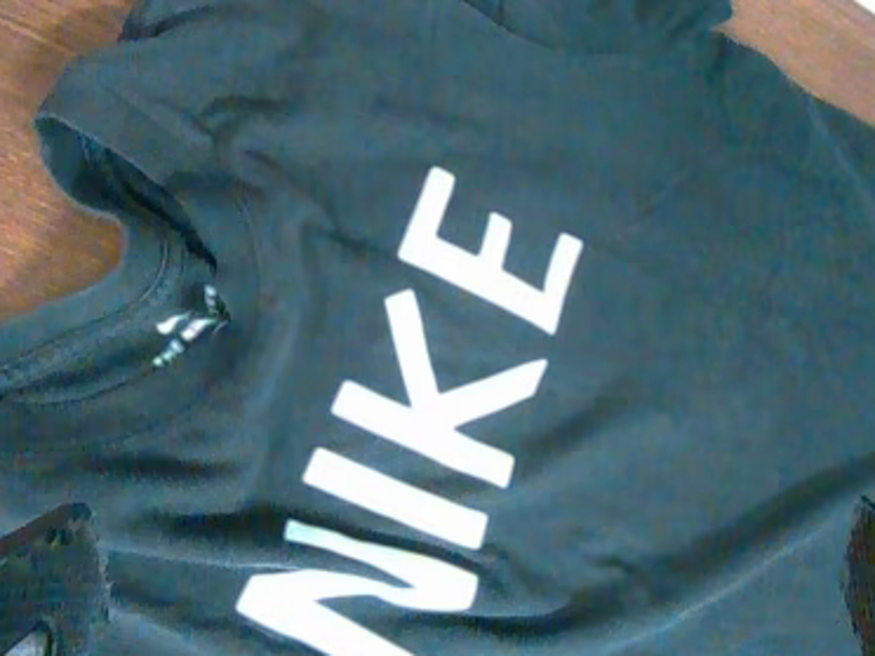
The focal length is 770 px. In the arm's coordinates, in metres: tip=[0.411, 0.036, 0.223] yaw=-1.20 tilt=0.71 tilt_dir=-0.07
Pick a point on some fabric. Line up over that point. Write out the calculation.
Fabric: pixel (549, 309)
Spot straight below the gripper: (279, 450)
Error right in the image ≈ 0.120 m
Error up in the image ≈ 0.063 m
Image right, in the arm's axes = (cos(yaw), sin(yaw)) = (cos(-1.20), sin(-1.20)) = (0.362, -0.932)
Image up, in the arm's axes = (-sin(yaw), cos(yaw)) = (0.932, 0.362)
Move = error right × image right + error up × image up = 0.120 × (0.362, -0.932) + 0.063 × (0.932, 0.362) = (0.102, -0.089) m
New position = tip + move = (0.411, 0.036) + (0.102, -0.089) = (0.513, -0.053) m
Length of the move = √(0.102² + (-0.089)²) = 0.135 m
Already lined up (within 0.02 m)? 0.135 ≥ 0.02, so no
